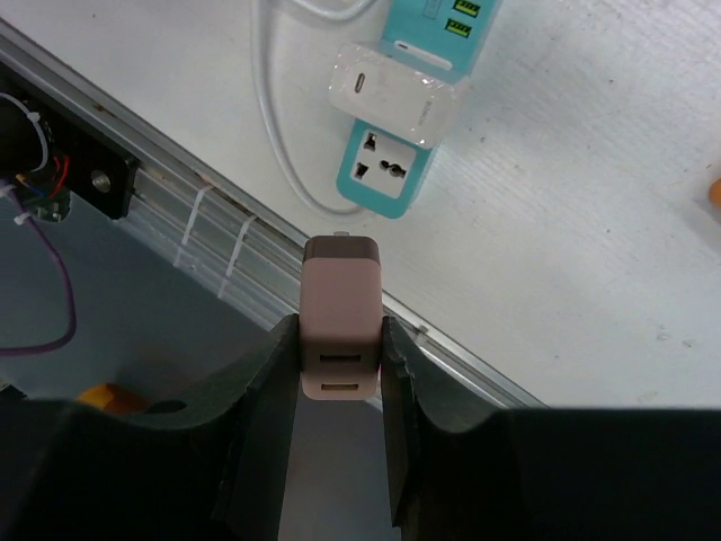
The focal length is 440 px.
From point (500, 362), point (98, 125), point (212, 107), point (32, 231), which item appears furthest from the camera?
point (32, 231)

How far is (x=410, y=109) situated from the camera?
191 millimetres

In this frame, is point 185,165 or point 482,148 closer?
point 482,148

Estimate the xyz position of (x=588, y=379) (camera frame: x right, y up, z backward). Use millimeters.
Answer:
(169, -76, -325)

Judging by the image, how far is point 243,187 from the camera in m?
0.35

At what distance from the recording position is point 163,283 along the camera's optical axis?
43.6 centimetres

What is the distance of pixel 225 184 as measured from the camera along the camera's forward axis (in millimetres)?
355

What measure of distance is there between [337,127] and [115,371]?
44.3 centimetres

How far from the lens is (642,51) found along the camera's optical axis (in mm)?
222

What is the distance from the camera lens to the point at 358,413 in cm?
43.0

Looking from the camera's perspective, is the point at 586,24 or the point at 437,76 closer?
the point at 437,76

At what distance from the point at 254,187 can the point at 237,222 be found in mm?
42

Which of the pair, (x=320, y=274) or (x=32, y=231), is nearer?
(x=320, y=274)

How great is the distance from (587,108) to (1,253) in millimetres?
606

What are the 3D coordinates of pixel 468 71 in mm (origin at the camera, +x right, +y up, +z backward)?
(57, 109, -232)

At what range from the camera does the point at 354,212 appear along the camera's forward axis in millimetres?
324

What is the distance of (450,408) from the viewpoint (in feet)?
0.24

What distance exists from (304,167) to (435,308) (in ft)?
0.47

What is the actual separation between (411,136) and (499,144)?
96 mm

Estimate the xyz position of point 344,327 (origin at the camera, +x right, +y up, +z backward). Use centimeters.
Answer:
(-0.5, -1.5, -13.3)

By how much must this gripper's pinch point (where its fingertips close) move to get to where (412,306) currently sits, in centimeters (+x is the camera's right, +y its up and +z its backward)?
(4.7, -0.6, -19.8)

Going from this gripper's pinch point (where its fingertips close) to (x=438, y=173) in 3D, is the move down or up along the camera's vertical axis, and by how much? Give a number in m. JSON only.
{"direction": "up", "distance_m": 0.085}

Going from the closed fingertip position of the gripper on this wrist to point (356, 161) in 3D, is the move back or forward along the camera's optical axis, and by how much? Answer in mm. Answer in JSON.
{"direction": "forward", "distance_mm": 122}

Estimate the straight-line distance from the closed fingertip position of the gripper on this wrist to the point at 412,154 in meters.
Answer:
0.14

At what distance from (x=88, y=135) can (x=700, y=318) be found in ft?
1.56

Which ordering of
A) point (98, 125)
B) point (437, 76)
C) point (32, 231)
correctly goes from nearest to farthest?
point (437, 76) < point (98, 125) < point (32, 231)

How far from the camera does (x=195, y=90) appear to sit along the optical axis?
12.54 inches
